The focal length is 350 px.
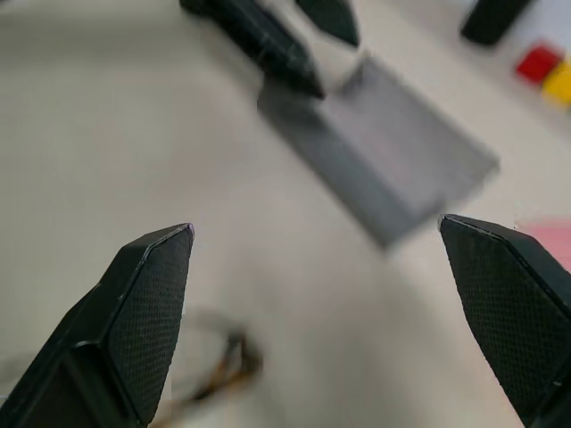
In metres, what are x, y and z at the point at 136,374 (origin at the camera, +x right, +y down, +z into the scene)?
(-0.027, 0.030, 0.065)

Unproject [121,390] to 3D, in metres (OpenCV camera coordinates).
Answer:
(-0.028, 0.031, 0.060)

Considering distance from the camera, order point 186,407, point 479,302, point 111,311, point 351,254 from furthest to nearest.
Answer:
point 351,254 > point 186,407 > point 479,302 > point 111,311

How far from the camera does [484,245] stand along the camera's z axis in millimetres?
80

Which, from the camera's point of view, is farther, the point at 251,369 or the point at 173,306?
the point at 251,369

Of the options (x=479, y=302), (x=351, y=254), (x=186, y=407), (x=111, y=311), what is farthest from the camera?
(x=351, y=254)

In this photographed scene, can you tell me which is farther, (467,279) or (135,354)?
(467,279)

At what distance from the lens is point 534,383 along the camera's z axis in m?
0.064

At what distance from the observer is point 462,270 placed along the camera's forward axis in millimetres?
90

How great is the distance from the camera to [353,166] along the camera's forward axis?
0.873 feet

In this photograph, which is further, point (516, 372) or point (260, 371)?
point (260, 371)

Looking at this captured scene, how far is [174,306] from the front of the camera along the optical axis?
0.281 ft

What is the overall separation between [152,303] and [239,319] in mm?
111

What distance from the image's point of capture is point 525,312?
6.6 cm

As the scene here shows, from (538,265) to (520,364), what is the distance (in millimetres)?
20

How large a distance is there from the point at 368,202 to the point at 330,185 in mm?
29

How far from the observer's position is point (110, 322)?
5.8cm

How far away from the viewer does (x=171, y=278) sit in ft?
0.278

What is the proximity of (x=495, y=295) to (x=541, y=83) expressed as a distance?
52.6 cm

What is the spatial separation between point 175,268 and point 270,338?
10.2 cm

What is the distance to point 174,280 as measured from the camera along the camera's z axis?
8.7cm

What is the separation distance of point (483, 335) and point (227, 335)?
121mm

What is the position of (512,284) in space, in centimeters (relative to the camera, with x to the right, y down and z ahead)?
(4.6, 1.4, 7.0)
